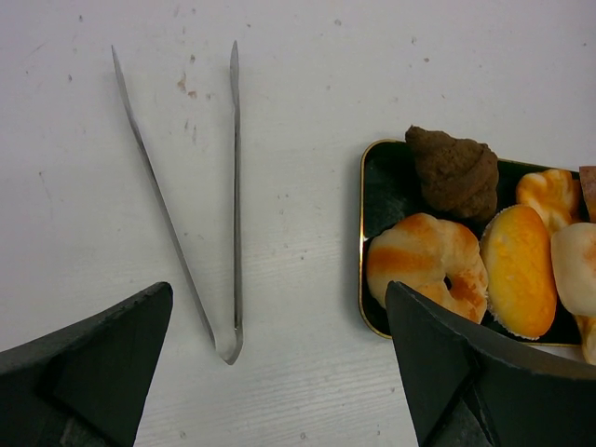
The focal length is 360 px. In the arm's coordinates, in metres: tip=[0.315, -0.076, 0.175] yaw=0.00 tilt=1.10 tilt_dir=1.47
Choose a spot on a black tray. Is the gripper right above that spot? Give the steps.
Black tray: pixel (389, 185)
Where the gripper would land: (253, 302)
Error right in the picture ≈ 0.128 m
Error up in the picture ≈ 0.112 m
Picture right, in the arm's axes = (cos(yaw), sin(yaw)) = (cos(0.00), sin(0.00)) = (1.000, 0.000)
Picture up, in the arm's axes = (-sin(yaw), cos(yaw)) = (0.000, 1.000)
Move = error right × picture right + error up × picture up = 0.128 × (1.000, 0.000) + 0.112 × (0.000, 1.000) = (0.128, 0.112) m
New position = tip + move = (0.315, -0.076) + (0.128, 0.112) = (0.443, 0.036) m
Distance to move = √(0.128² + 0.112²) = 0.170 m
Lined up (within 0.02 m)? 0.170 ≥ 0.02, so no
